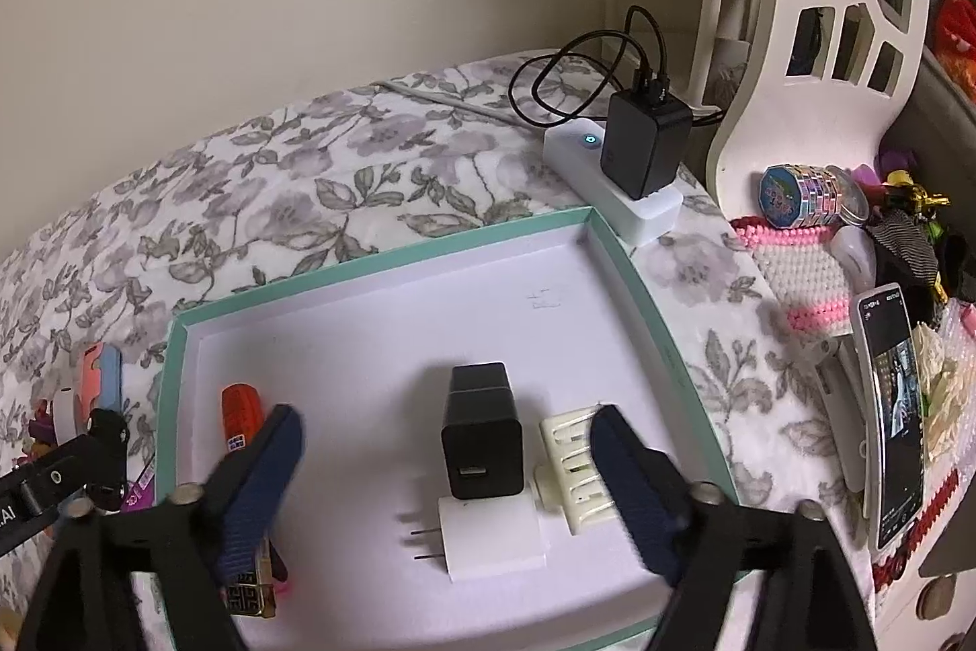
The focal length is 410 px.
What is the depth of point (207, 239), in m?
0.32
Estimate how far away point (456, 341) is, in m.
0.24
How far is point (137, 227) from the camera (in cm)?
35.9
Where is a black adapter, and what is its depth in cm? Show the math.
Position in the image: (483, 432)
Edge pixels: (440, 434), (521, 427)
Size in pixels = √((521 − 440)² + (434 − 427)²) = 81 px
Physical size ≈ 3.1 cm
Depth = focal length × physical size ÷ size in pixels = 410 × 3.1 ÷ 81 = 15.7 cm
